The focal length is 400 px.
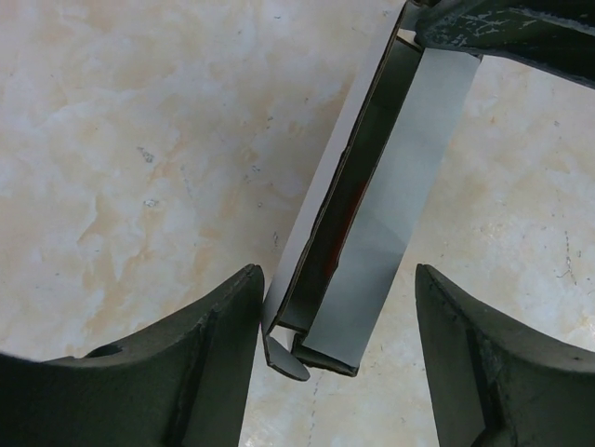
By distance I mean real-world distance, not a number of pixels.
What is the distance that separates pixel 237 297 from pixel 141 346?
38mm

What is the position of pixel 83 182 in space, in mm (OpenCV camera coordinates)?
(-111, -22, 220)

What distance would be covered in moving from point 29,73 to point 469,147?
0.238m

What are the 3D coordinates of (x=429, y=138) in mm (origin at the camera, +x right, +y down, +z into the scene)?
(46, -30, 136)

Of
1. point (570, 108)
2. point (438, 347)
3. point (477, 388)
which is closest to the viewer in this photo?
point (477, 388)

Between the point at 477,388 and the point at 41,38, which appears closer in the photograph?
the point at 477,388

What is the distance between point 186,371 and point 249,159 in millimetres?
154

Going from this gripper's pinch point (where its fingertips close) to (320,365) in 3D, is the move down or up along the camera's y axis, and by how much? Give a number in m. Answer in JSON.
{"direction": "down", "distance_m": 0.030}

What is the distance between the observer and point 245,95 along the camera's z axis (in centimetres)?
22.0

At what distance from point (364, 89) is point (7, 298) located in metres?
0.209

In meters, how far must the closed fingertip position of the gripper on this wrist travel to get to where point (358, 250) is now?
0.016

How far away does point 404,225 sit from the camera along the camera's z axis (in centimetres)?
14.0

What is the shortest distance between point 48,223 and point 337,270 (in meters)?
0.165

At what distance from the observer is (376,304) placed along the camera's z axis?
5.57 inches

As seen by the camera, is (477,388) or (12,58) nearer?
(477,388)

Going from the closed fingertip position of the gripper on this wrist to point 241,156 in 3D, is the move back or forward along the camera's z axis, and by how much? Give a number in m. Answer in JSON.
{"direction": "forward", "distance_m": 0.072}

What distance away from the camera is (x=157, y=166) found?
0.722 feet

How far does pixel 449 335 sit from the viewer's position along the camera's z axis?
3.97 inches

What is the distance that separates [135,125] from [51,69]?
0.050 meters

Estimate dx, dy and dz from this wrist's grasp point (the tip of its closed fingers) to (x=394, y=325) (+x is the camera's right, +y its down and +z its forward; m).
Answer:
(0.039, 0.038, 0.072)

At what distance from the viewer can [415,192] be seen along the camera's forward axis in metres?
0.139

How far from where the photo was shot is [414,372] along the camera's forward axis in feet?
0.723

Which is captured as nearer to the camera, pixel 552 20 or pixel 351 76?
pixel 552 20

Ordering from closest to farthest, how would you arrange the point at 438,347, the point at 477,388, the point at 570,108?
the point at 477,388 < the point at 438,347 < the point at 570,108

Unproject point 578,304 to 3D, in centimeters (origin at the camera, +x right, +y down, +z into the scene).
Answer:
(16.6, 4.8, 22.0)

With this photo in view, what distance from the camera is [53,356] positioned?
0.220 m

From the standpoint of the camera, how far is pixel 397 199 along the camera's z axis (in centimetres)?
13.8
